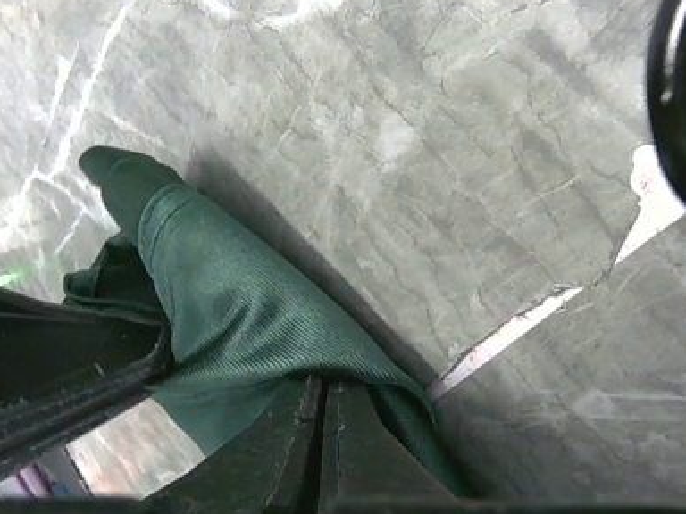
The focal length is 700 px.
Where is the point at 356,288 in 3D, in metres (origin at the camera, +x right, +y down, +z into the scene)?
(0.003, 0.006, 0.143)

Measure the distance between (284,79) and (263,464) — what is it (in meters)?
0.079

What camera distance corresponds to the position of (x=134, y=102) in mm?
191

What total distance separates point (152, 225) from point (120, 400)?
0.041 meters

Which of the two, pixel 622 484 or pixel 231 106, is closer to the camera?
pixel 622 484

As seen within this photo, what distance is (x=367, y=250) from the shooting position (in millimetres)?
136

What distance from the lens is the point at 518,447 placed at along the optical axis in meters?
0.123

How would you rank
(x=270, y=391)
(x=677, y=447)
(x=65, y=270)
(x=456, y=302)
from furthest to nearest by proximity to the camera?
(x=65, y=270), (x=270, y=391), (x=456, y=302), (x=677, y=447)

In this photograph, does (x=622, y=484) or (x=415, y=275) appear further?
(x=415, y=275)

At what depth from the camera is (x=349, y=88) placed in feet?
0.408

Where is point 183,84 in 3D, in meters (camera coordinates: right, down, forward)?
(-0.038, -0.041, 0.168)

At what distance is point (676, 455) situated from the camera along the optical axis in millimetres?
98

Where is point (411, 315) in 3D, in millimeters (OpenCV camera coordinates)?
(13, 11, 133)

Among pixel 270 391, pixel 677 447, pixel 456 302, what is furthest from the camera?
pixel 270 391

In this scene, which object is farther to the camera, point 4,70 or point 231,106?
point 4,70

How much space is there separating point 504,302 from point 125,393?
0.263 ft

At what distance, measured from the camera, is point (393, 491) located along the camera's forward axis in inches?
3.09

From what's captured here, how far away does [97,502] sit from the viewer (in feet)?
0.111

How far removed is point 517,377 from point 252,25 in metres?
0.084

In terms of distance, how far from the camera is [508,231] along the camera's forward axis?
0.354ft

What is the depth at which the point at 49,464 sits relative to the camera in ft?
1.587

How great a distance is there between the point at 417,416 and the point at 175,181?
0.083 m

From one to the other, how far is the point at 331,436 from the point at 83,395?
0.062 metres
